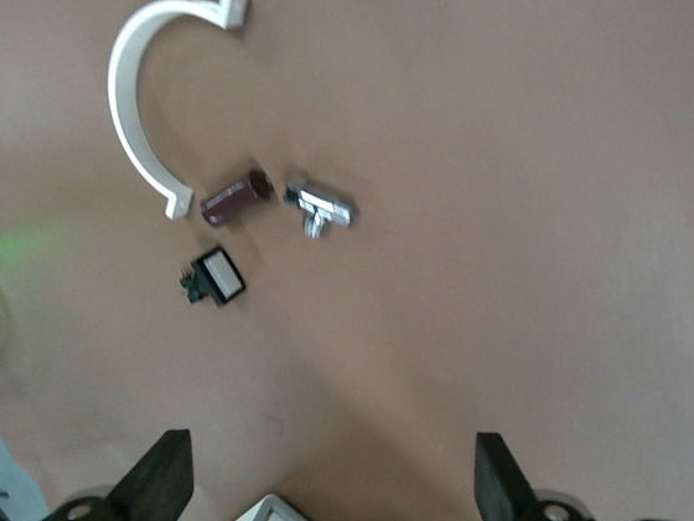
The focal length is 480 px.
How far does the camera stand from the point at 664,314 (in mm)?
353

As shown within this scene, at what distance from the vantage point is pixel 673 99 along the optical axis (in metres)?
0.303

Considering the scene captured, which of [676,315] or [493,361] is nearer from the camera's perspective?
[676,315]

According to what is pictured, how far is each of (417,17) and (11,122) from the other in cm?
41.4

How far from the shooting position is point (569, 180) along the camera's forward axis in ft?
1.121

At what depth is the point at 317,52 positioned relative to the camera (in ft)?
1.205

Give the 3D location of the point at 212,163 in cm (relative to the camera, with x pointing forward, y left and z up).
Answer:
(43.3, 11.9, 8.6)

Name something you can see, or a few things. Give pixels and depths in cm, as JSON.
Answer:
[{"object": "black switch", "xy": [213, 276], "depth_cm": 44.5}, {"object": "maroon cylinder", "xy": [237, 197], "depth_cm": 41.0}, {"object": "white curved clip", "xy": [123, 87], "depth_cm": 42.0}]

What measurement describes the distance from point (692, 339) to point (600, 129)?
0.581 feet

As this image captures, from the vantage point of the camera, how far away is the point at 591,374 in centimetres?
39.0

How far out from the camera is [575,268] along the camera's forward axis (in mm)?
363

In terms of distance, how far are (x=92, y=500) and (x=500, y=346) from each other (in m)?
0.353

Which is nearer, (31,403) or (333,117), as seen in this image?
(333,117)

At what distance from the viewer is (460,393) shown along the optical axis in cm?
43.9

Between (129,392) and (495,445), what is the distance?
566 millimetres

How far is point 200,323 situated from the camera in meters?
0.512

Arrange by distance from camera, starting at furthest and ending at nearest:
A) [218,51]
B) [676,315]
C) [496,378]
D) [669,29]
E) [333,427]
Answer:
[333,427]
[496,378]
[218,51]
[676,315]
[669,29]

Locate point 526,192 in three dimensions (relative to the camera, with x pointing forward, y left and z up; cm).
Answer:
(35.5, -13.4, 5.0)
